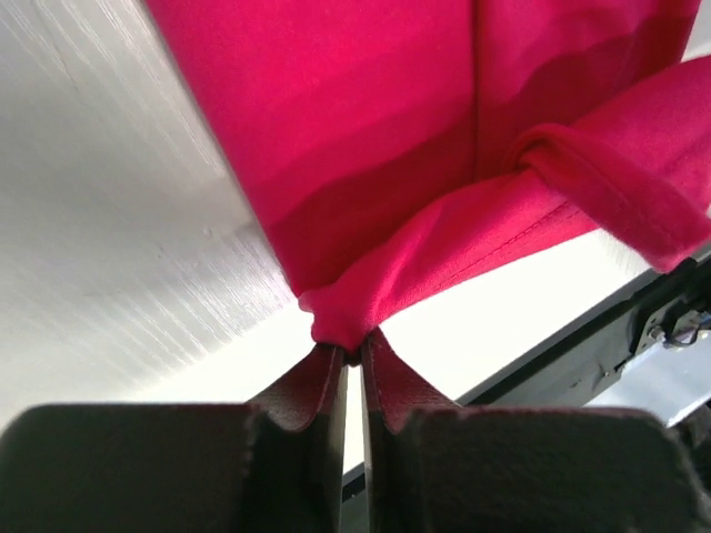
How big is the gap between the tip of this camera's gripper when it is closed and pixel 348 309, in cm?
1.5

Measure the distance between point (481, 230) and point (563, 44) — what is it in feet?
0.254

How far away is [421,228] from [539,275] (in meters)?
0.130

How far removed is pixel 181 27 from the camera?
105mm

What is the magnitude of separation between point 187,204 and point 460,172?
0.327ft

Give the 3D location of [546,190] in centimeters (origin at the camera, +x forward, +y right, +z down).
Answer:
(15.4, 6.9, -3.1)

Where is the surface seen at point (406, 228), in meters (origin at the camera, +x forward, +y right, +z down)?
(0.153, 0.019, -0.017)

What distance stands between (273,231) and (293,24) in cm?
6.2

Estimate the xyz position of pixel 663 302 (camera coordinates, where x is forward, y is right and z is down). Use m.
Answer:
(0.361, 0.262, 0.021)

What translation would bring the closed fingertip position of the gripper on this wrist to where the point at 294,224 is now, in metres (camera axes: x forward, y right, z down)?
(0.000, -0.017, -0.035)

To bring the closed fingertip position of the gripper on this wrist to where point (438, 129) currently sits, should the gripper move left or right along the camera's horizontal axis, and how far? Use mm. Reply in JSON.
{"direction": "right", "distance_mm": 33}

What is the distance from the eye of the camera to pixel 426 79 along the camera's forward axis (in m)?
0.141

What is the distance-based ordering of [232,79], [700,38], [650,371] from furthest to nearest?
[650,371], [700,38], [232,79]

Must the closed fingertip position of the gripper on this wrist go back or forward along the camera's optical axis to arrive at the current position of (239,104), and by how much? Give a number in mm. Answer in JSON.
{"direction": "back", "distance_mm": 28}

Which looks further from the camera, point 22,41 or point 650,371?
point 650,371

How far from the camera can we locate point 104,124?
0.111 metres

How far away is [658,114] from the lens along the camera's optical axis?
5.92 inches

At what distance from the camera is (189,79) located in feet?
0.372

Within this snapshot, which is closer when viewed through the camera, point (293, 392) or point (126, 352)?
point (293, 392)

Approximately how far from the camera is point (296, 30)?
0.380ft

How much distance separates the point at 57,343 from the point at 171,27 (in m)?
0.102

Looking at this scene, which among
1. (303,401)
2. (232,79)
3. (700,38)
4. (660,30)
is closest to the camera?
(303,401)

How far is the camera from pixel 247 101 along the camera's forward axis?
0.122m

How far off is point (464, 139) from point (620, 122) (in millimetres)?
53

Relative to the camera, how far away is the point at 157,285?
144mm

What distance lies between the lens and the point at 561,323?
306 millimetres
